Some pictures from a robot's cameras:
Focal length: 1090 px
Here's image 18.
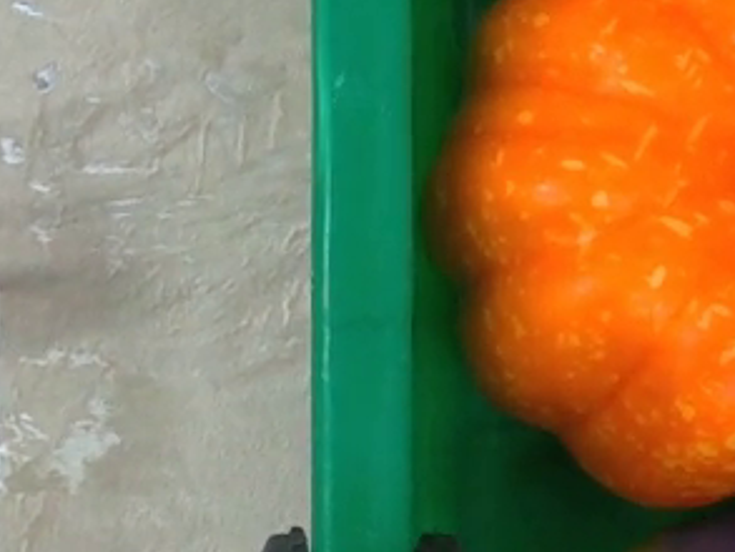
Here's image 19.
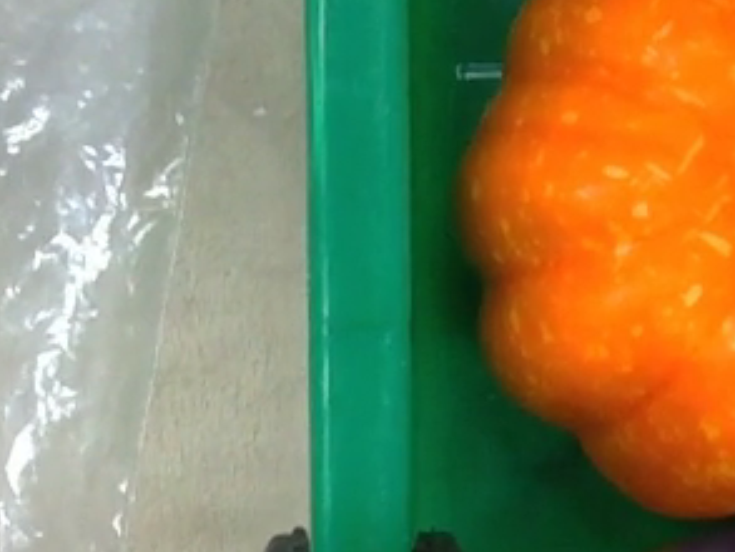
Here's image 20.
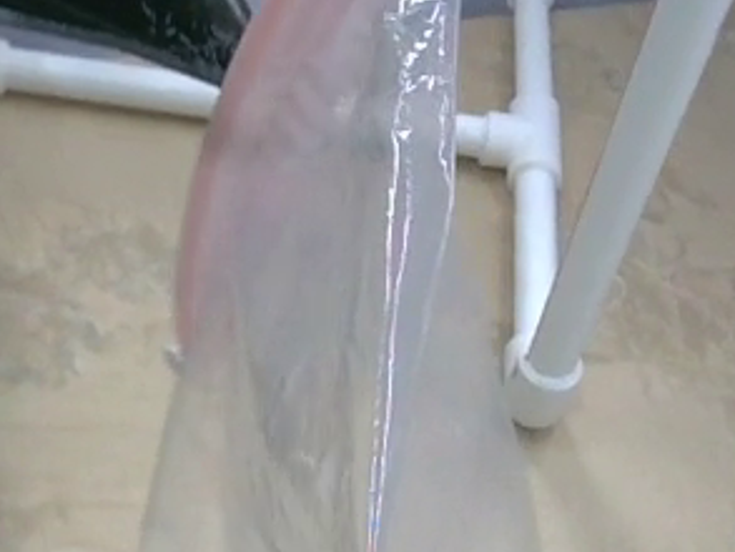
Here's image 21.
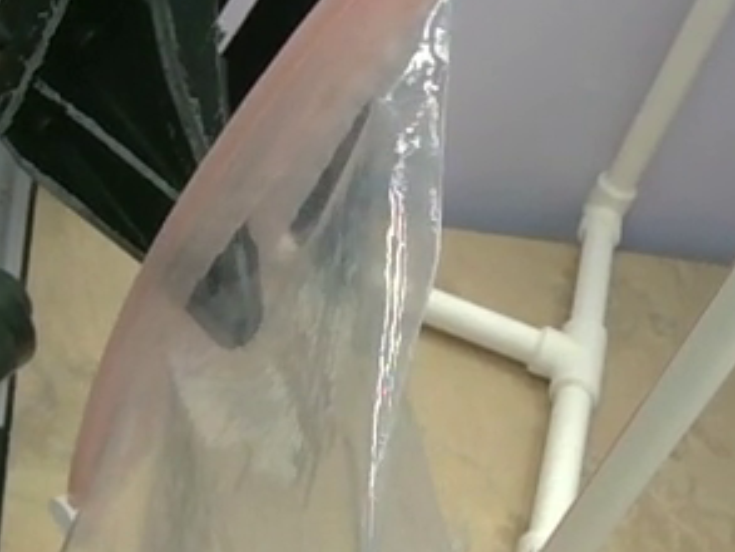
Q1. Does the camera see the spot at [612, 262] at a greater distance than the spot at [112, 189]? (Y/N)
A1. Y

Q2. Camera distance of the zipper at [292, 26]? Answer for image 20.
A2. Depth: 7.2 inches.

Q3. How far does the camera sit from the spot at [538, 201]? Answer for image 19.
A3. Roughly 5.2 inches from the viewpoint.

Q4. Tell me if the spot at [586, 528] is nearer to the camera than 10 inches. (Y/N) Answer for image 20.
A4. N

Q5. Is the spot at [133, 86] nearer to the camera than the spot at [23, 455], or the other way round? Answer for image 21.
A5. The spot at [133, 86] is the nearer one.

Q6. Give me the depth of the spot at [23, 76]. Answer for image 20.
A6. The camera is 27.0 inches from the spot at [23, 76].

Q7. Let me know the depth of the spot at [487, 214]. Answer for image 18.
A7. The depth is 5.5 inches.

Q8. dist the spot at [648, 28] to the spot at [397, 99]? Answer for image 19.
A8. The distance is about 1.3 inches.

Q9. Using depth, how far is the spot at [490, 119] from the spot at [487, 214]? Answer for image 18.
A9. Approximately 0.5 inches.

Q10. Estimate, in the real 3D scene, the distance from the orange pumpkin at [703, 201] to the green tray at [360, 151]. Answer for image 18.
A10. The distance is about 1.8 inches.

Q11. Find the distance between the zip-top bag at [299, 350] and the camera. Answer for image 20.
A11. Estimated at 7.1 inches.

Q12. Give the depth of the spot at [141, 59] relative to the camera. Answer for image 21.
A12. Somewhere near 10.3 inches.

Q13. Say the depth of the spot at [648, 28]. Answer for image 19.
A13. Looks like 5.1 inches.

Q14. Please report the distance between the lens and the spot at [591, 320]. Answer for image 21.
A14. Roughly 30.5 inches.

